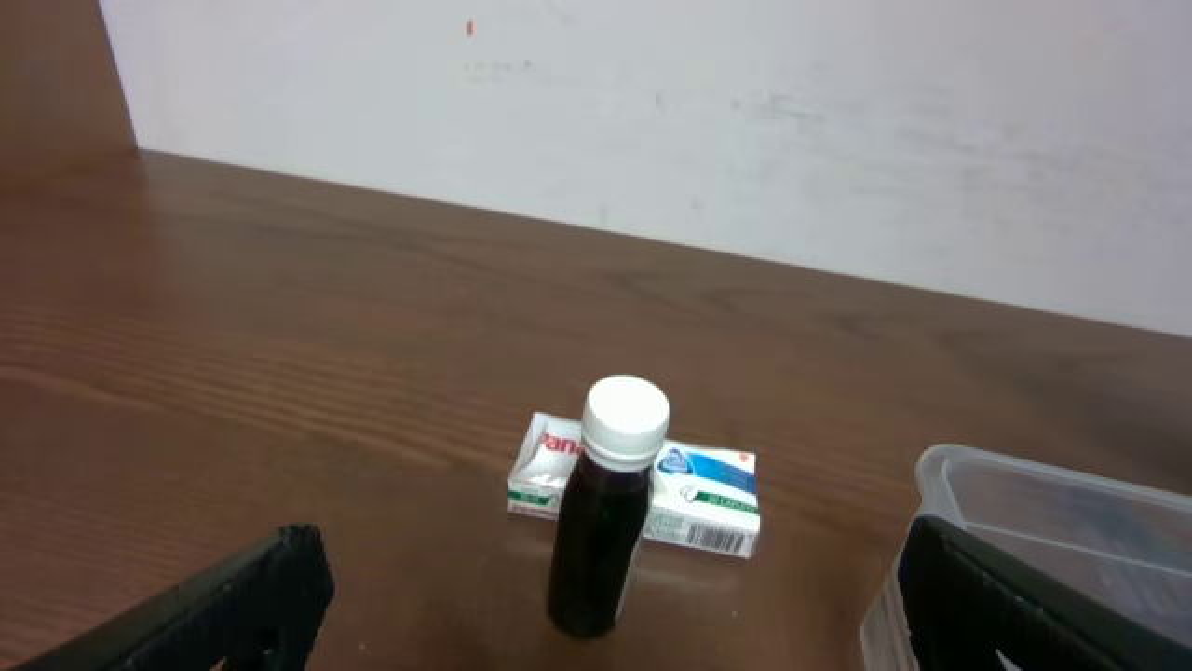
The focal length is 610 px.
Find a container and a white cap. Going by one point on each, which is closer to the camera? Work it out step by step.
Container: at (1099, 530), depth ≈ 24.4 cm
White cap: at (626, 410), depth ≈ 20.9 cm
Comparison: 20.9 < 24.4
Closer: white cap
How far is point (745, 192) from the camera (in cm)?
58.3
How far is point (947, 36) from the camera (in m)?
0.492
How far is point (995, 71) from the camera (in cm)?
50.0
